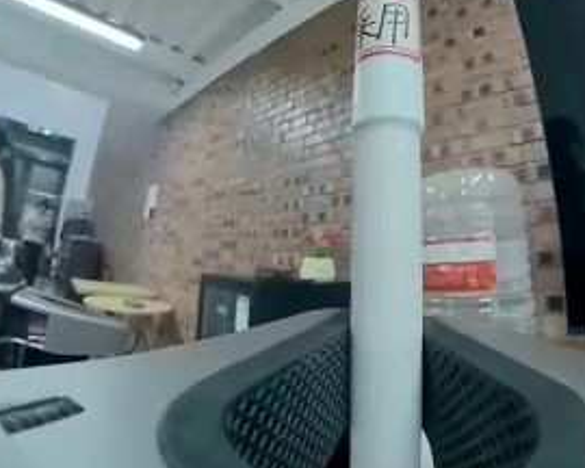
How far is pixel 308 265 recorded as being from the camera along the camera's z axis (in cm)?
133.9

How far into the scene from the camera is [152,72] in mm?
3316

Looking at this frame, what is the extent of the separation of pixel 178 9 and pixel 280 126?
170.4 centimetres

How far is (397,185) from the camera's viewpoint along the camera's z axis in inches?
3.55

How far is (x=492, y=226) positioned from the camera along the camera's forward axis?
23.20 inches

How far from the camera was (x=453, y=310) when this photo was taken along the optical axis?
628mm

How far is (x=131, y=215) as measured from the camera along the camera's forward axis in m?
3.881

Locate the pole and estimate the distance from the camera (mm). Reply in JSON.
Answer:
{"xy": [384, 154], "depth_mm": 90}

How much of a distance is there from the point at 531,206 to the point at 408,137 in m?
0.972

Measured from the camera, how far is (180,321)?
8.232ft

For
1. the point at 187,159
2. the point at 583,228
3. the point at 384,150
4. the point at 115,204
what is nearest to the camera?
the point at 384,150

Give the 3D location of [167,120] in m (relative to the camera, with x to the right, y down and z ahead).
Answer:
(-1.396, -1.159, 3.467)

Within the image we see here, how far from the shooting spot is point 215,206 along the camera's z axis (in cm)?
228.1

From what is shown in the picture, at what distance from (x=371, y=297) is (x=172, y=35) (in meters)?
3.535

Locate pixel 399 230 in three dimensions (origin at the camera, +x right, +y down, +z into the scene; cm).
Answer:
(3.0, 0.0, 9.2)

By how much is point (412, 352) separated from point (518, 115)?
107.4 cm

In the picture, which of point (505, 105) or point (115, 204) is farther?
point (115, 204)

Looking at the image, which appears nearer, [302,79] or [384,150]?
[384,150]
